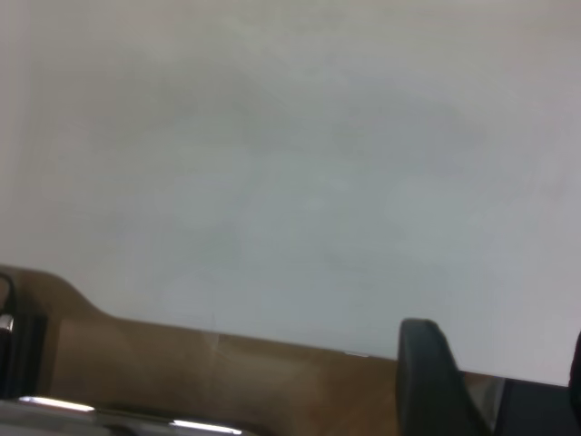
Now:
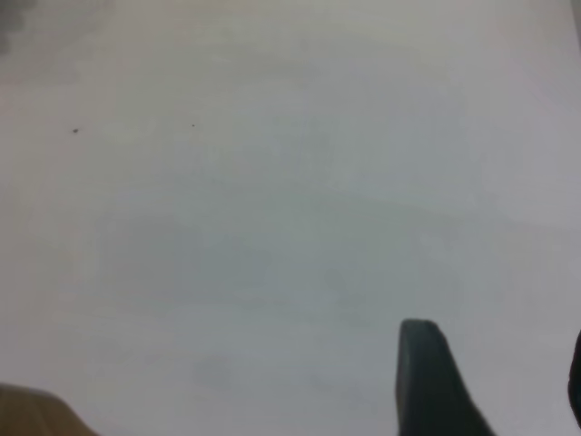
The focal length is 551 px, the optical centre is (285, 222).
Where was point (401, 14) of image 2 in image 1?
out of view
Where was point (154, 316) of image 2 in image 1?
[154, 189]
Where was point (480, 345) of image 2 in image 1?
[508, 214]
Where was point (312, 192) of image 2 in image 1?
[326, 37]
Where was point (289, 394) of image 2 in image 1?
[300, 269]
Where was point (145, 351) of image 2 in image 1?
[148, 227]
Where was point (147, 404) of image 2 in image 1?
[154, 281]
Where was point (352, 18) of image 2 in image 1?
out of view
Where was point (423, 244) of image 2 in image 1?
[454, 100]
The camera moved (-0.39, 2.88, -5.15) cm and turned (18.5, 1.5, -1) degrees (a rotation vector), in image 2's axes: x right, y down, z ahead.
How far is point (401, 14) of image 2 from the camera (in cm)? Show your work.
In image 1: out of view, so can't triangulate
Depth ≈ 64.3 cm
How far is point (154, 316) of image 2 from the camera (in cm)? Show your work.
In image 1: (154, 189)
Lens distortion: small
Without the rotation = (154, 189) rotated by (-18.5, -1.5, 1) degrees = (133, 368)
Shift in y = 368 − 316 = 52 px
Pixels from centre = 368 − 222 = 146 px
Depth = (focal length × move down − pixels from centre × move ahead) / shift = (551 × 2.88 − 146 × (-5.15)) / 52 = (1586.88 − (-751.9)) / 52 = 2338.78 / 52 = 45.0 cm
